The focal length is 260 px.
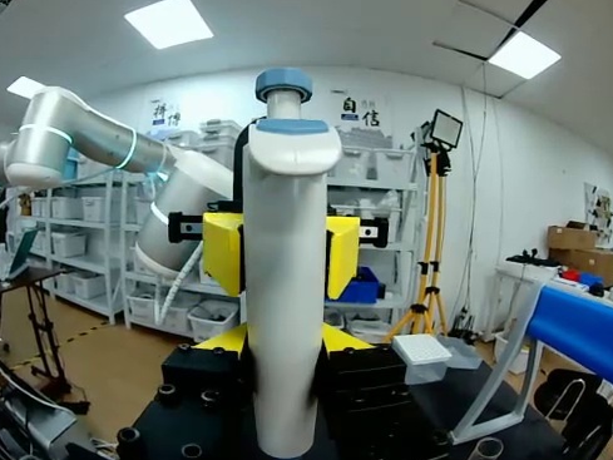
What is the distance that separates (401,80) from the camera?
2.249 m

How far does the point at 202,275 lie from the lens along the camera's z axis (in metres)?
1.906

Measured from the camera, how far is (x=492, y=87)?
6.709 ft

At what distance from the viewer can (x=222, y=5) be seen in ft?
4.423

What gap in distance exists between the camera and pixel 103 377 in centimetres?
113.2

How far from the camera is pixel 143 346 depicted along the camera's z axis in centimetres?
166.3

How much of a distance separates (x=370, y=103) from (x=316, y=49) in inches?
28.36

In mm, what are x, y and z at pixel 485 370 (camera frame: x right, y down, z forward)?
(443, 336, 465)

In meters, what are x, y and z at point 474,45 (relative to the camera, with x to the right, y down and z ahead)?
(1.481, -1.555, 1.500)

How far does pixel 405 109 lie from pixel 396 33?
2.605 feet

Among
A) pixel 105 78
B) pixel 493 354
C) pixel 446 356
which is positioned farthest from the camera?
pixel 105 78

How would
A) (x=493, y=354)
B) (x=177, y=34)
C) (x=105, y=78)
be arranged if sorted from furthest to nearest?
(x=105, y=78), (x=493, y=354), (x=177, y=34)

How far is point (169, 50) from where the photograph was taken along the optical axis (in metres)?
1.843

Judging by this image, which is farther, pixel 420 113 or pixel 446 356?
pixel 420 113

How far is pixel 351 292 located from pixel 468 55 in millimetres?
2311

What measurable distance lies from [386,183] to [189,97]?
2.161 meters

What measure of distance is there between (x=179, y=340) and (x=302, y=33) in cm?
279.4

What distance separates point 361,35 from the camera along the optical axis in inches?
68.74

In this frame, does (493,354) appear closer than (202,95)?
Yes

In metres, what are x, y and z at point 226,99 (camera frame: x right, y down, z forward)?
(-0.783, -1.311, 2.335)

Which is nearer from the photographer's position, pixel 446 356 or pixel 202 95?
pixel 446 356

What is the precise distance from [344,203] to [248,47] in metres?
1.685

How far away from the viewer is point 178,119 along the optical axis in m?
2.355
